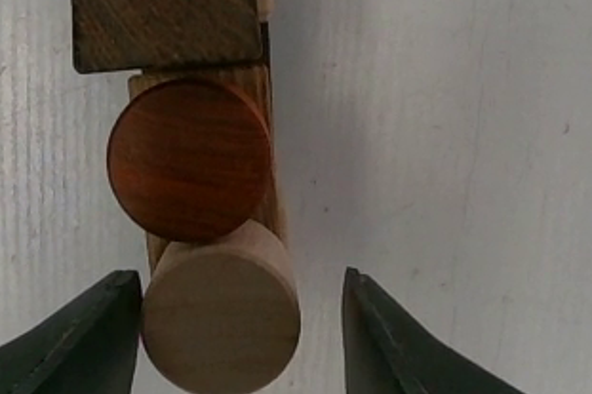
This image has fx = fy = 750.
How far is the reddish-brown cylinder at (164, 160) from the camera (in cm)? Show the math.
True span ≈ 2.9 cm
Endpoints: (107, 160), (271, 160)
Span in pixels = 271 - 107 = 164 px
Distance from the camera = focal length · true span / span in pixels = 750 · 2.9 / 164 = 13.3 cm
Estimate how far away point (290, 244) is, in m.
0.211
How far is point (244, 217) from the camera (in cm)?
13.5
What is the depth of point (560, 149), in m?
0.207
